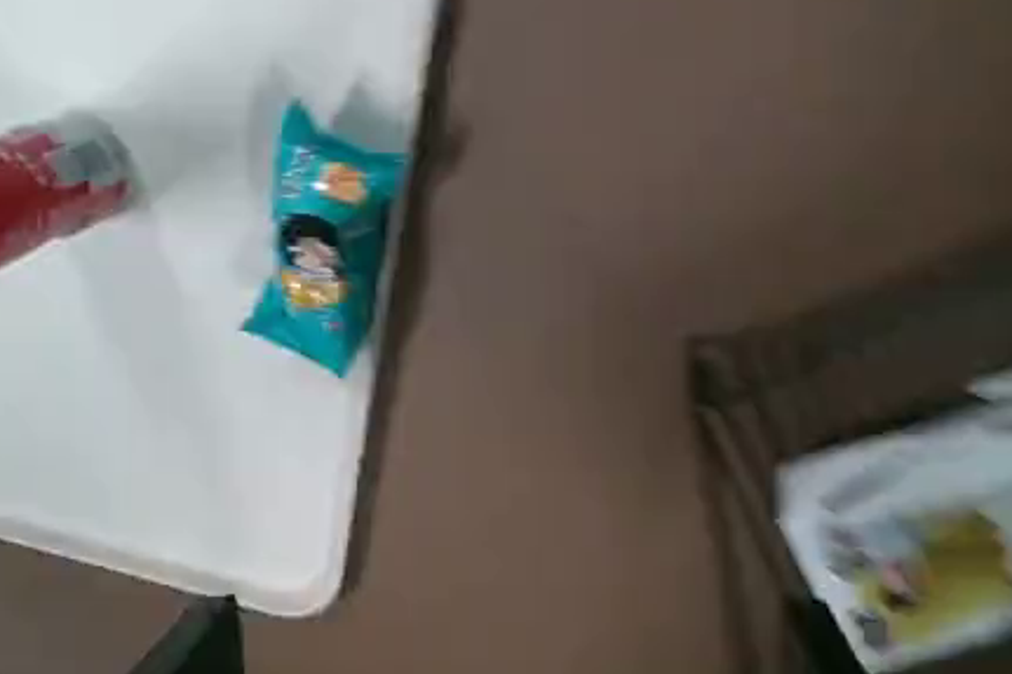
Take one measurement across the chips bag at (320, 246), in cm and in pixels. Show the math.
Physical size: about 9.2 cm
Edges: (298, 353), (343, 142)
Size in pixels = sqrt((343 - 298)^2 + (353 - 142)^2) = 216 px
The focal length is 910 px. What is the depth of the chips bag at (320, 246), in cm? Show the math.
Distance from the camera = focal length * physical size / size in pixels = 910 * 9.2 / 216 = 38.8 cm
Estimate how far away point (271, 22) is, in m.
0.38
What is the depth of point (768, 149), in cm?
37.1
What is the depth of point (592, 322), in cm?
40.7
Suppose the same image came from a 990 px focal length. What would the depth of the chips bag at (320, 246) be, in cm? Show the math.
Distance from the camera = focal length * physical size / size in pixels = 990 * 9.2 / 216 = 42.2 cm
